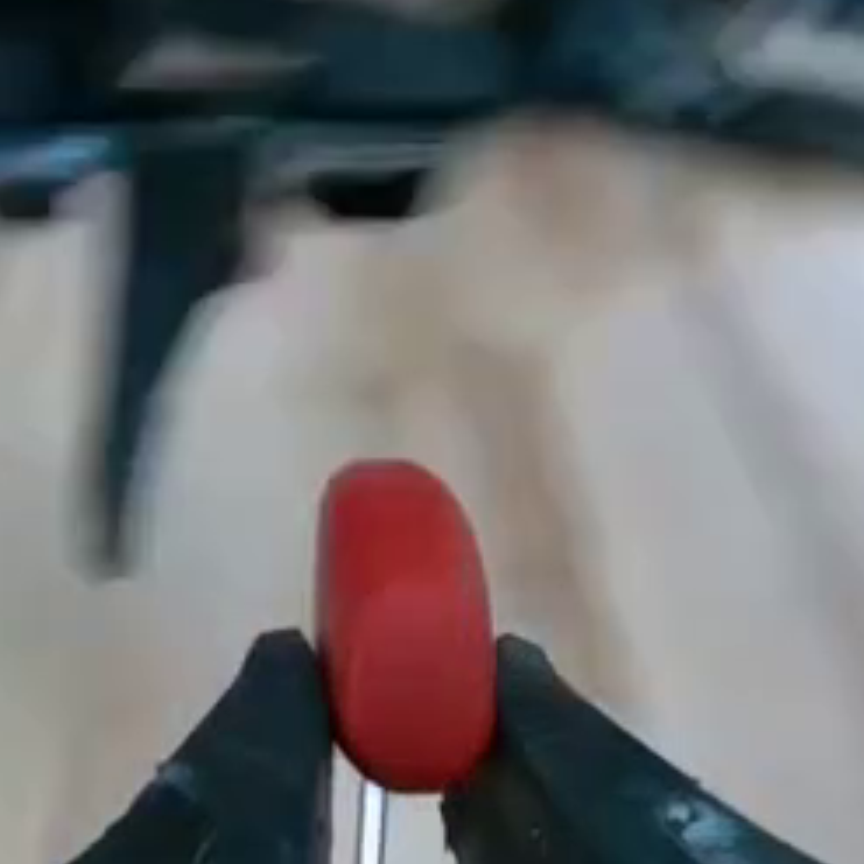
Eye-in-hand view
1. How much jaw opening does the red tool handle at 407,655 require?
I'd estimate 14 millimetres.
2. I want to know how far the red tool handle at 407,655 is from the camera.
Roughly 88 millimetres.
